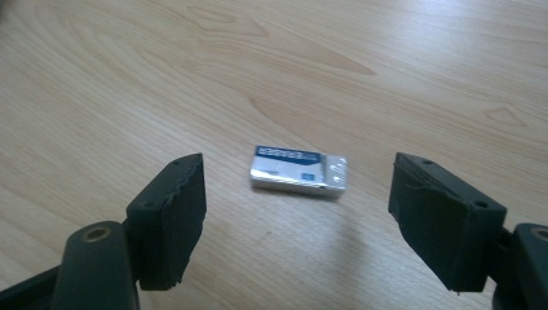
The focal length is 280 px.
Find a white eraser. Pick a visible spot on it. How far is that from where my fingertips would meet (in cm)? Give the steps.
Where the fingertips would meet: pixel (295, 171), depth ≈ 11.2 cm
White eraser: pixel (294, 171), depth ≈ 13.0 cm
Forward = object depth - fingertip depth = 13.0 - 11.2 = 1.8 cm
Right of the fingertips ≈ 0.1 cm
Down from the fingertips ≈ 0.1 cm
Total distance = √(forward² + right² + down²) = √(1.8² + 0.1² + 0.1²) = 1.8 cm
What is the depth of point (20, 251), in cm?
12.4
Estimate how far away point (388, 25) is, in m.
0.187
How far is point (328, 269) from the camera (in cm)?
12.0
